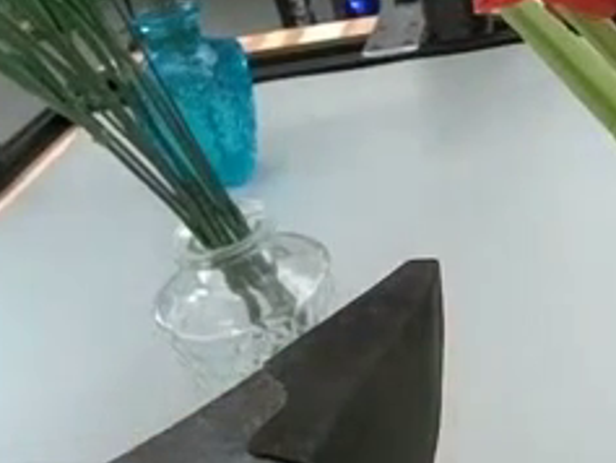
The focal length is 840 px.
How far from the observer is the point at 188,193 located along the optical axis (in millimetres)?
344

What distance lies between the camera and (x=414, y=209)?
0.550m

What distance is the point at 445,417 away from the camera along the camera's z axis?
385 millimetres

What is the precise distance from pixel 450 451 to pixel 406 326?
0.296 m

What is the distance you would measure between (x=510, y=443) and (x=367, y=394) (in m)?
0.306

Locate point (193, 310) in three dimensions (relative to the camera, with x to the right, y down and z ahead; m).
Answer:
(-0.044, 0.032, 0.370)

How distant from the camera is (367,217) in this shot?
556mm

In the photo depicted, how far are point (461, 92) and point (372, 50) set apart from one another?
0.132 metres

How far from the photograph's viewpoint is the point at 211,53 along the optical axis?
61.3 centimetres

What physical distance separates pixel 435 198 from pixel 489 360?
168 mm

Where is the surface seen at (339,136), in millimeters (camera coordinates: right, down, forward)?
(26, -75, 679)

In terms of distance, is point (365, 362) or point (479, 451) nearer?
point (365, 362)

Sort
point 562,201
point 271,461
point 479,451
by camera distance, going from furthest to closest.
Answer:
point 562,201, point 479,451, point 271,461

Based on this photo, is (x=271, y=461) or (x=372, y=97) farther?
(x=372, y=97)

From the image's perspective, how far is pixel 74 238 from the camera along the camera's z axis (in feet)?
2.104

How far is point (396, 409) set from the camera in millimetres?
82

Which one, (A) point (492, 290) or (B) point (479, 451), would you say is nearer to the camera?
(B) point (479, 451)

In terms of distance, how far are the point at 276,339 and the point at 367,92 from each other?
16.48 inches

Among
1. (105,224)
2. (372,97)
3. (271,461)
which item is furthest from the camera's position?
(372,97)

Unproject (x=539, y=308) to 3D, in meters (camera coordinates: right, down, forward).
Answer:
(0.119, 0.041, 0.428)

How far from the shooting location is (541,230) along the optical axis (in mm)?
488

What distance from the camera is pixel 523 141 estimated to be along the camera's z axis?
589 mm
